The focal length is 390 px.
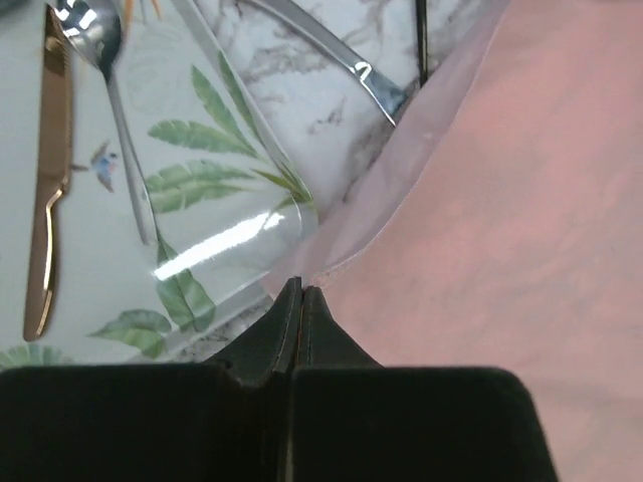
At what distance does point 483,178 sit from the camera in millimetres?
275

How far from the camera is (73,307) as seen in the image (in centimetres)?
26.9

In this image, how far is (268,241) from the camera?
271 mm

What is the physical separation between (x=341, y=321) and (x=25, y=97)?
0.846 ft

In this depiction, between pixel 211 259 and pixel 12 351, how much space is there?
15.3 cm

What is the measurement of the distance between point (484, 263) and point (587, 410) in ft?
0.461

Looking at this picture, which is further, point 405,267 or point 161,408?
point 405,267

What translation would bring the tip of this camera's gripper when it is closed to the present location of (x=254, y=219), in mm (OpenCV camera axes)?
(-41, -37, 120)

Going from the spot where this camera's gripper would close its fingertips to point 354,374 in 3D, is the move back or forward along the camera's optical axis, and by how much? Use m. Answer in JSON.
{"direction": "back", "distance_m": 0.116}

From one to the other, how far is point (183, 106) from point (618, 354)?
360 millimetres

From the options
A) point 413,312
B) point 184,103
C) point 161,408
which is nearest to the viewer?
point 161,408

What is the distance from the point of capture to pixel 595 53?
0.269m

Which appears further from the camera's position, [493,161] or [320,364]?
[493,161]

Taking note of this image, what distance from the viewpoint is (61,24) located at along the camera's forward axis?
0.234 metres

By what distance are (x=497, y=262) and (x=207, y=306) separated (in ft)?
0.683

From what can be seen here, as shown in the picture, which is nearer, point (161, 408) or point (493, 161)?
point (161, 408)

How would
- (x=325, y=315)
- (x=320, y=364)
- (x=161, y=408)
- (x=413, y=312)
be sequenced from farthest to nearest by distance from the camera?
(x=413, y=312) → (x=325, y=315) → (x=320, y=364) → (x=161, y=408)

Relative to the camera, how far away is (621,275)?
0.934ft

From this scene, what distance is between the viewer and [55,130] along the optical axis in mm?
255

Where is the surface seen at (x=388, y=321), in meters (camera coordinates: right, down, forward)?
(0.046, 0.055, 0.283)

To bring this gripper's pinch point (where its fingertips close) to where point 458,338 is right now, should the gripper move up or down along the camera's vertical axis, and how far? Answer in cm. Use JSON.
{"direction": "down", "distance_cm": 4.9}

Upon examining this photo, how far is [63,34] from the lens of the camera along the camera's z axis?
248mm

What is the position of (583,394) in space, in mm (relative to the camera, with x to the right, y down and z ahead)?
(195, 112, 293)

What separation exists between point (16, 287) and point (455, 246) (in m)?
0.305

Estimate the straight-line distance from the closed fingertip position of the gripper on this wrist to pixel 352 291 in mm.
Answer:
134

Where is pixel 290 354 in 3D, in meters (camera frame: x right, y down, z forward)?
(-0.007, 0.023, 0.083)

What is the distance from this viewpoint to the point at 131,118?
0.851 feet
